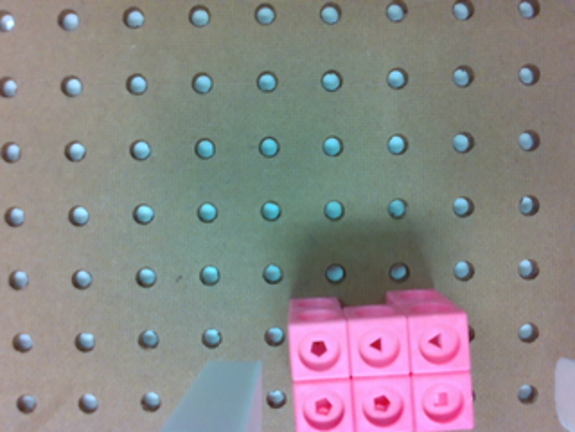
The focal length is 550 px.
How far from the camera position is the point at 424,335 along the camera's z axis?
183 millimetres

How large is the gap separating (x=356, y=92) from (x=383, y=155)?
0.027 metres

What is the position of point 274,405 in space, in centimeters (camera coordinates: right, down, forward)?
(-0.6, 7.7, 22.4)

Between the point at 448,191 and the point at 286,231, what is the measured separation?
0.065m

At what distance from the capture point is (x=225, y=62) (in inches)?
8.43

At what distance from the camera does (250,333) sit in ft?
0.727

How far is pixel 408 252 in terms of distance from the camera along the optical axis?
219 mm

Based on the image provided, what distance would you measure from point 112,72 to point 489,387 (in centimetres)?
19.4

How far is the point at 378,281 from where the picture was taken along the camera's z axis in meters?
0.220

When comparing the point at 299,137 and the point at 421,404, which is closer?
the point at 421,404

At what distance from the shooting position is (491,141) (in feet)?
0.708

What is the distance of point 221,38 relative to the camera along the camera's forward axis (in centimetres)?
21.4

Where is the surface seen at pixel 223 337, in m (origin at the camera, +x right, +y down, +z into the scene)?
(-0.026, 0.049, 0.222)

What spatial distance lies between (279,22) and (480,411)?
6.82 inches

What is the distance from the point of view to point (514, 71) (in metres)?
0.214

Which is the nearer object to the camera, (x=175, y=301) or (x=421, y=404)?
(x=421, y=404)

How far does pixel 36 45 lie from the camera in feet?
0.704

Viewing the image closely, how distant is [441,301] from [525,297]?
44mm

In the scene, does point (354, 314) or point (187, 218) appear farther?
point (187, 218)

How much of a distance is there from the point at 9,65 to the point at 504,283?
211mm

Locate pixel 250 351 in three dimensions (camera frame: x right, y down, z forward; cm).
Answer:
(-1.5, 5.5, 22.2)
